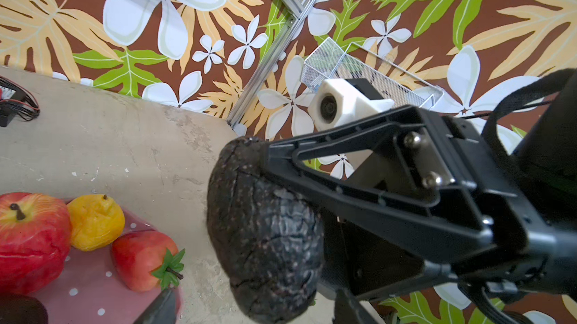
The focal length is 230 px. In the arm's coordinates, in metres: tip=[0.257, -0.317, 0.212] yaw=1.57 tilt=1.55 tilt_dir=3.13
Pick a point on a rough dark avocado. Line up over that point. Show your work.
Rough dark avocado: pixel (263, 232)
Where the gripper would land: (255, 302)
Offset right in the image ≈ -0.015 m, after correcting for the viewing angle (in raw pixels, the point is right of the landing spot)
Offset up in the image ≈ 0.006 m
Image right, in the arm's axes = (cos(yaw), sin(yaw)) = (cos(1.57), sin(1.57)) = (0.001, 1.000)
Image up, in the arm's axes = (-sin(yaw), cos(yaw)) = (-1.000, 0.001)
Move = offset right × image right + offset up × image up = -0.015 × (0.001, 1.000) + 0.006 × (-1.000, 0.001) = (-0.006, -0.015) m
New position = tip + move = (0.257, -0.317) + (-0.006, -0.015) = (0.251, -0.332) m
Length of the move = √((-0.006)² + (-0.015)²) = 0.016 m
Lined up before the move (within 0.02 m)? 0.016 < 0.02, so yes
